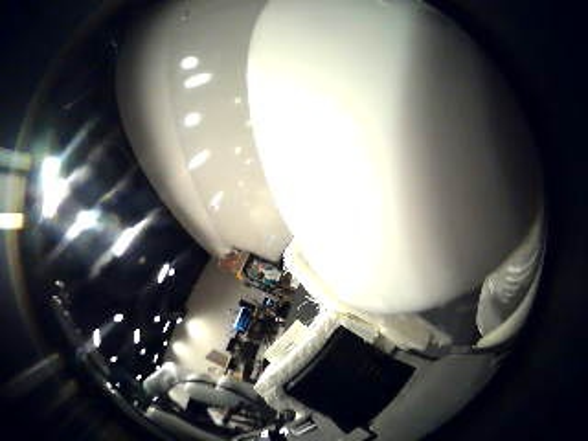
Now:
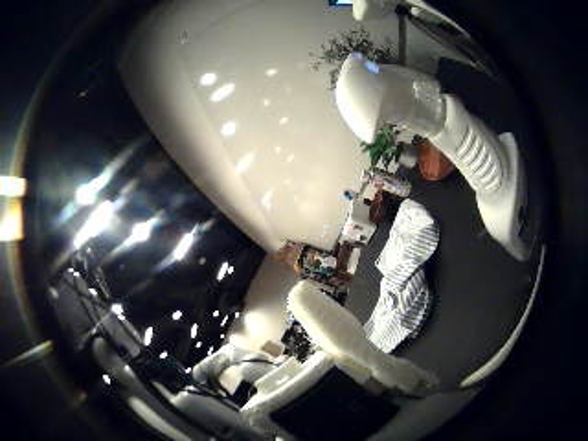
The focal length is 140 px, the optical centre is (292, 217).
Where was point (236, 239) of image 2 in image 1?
[179, 239]
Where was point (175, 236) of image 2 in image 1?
[118, 229]
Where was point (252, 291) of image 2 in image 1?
[194, 297]
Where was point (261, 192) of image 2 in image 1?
[212, 192]
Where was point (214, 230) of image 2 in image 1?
[157, 227]
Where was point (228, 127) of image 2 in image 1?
[192, 118]
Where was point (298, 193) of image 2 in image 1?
[248, 203]
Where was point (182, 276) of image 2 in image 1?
[123, 275]
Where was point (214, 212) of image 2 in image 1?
[159, 206]
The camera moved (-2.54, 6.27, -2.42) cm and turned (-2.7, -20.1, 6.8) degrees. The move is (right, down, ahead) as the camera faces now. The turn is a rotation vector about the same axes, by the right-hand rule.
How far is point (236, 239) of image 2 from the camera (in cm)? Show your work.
Match in image 1: (179, 239)
Lens distortion: too large to triangulate
Depth ≈ 428.2 cm
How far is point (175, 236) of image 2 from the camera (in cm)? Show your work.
Match in image 1: (118, 229)
Lens distortion: too large to triangulate
Depth ≈ 261.4 cm
